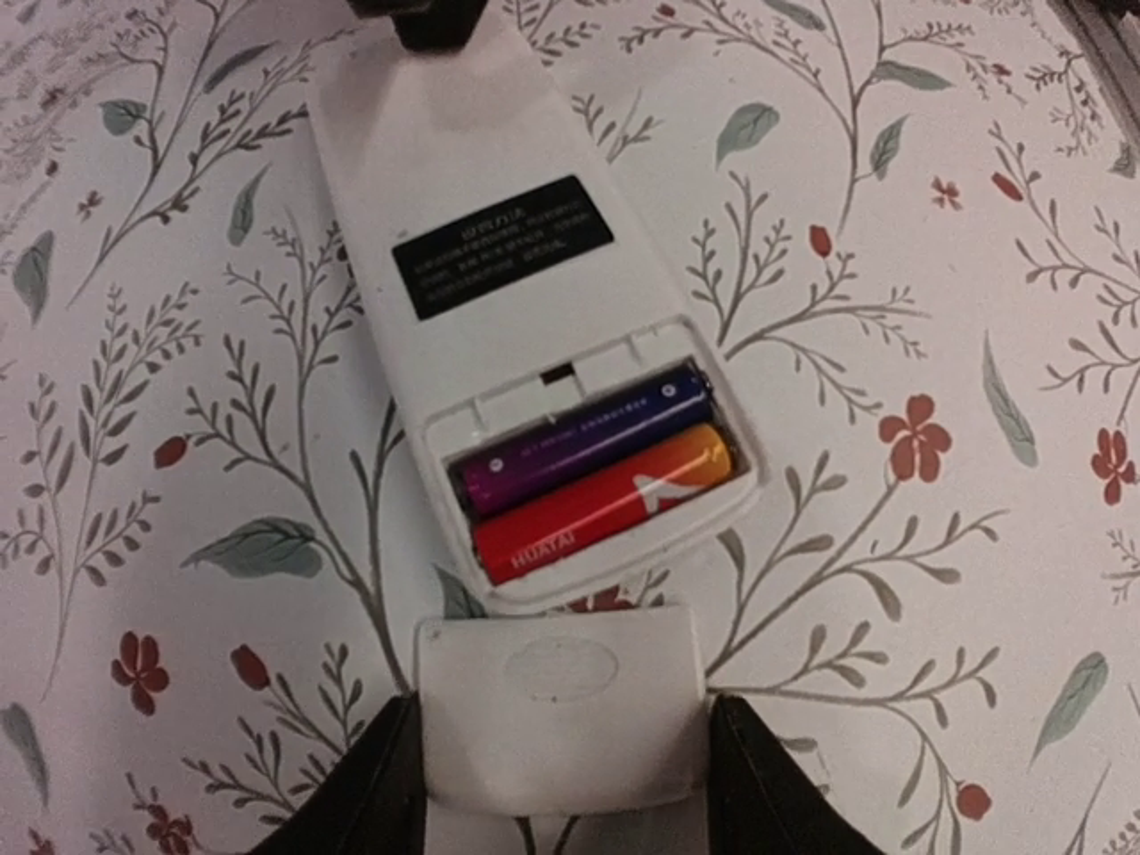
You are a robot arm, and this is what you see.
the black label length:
3.6 cm.
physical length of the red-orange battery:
4.3 cm.
